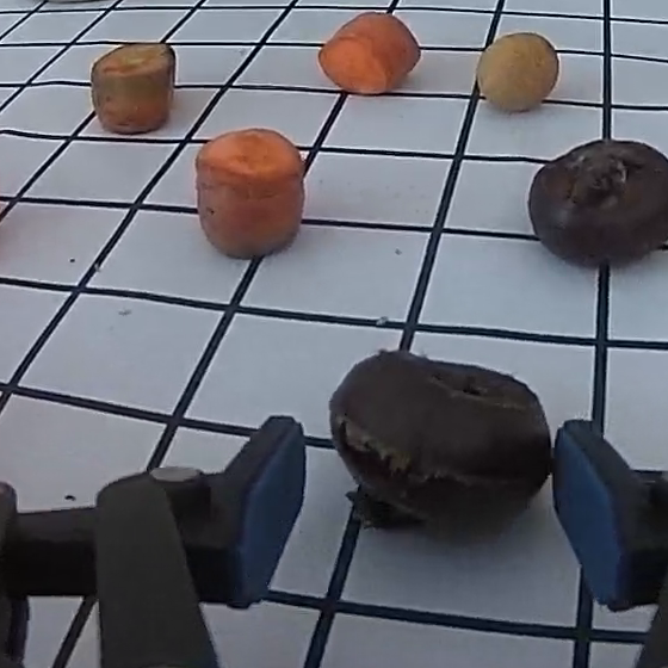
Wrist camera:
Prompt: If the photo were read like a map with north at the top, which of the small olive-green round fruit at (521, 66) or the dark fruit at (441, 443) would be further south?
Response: the dark fruit

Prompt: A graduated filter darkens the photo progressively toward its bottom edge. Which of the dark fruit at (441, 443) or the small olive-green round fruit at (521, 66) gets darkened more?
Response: the dark fruit

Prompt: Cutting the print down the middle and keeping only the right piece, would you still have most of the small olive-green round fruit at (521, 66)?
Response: yes

